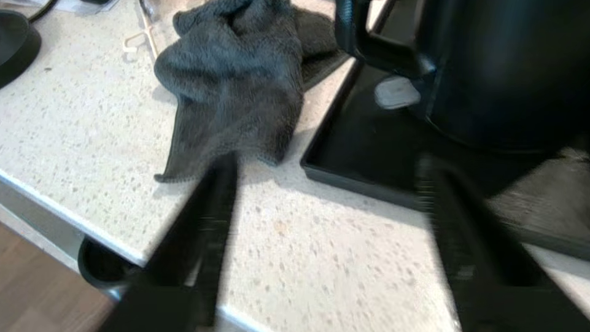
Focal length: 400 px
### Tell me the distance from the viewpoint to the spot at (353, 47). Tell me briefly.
Somewhere near 23.8 centimeters.

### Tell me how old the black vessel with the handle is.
The photo can't show how old the vessel is, so I can't tell.

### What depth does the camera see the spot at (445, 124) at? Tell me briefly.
Close to 27.3 centimeters.

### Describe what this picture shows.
A dark gripper reaches over a pale speckled countertop with a crumpled grey cloth and a black handled vessel standing on a black tray.

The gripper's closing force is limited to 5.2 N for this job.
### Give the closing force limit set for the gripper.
The closing force limit is 5.2 N.

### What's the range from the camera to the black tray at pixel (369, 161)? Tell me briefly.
Looks like 27.4 centimeters.

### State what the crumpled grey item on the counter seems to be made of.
It seems to be made of soft, fluffy fabric, like towelling.

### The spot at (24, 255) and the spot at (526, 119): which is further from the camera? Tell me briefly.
The spot at (24, 255) lies farther out.

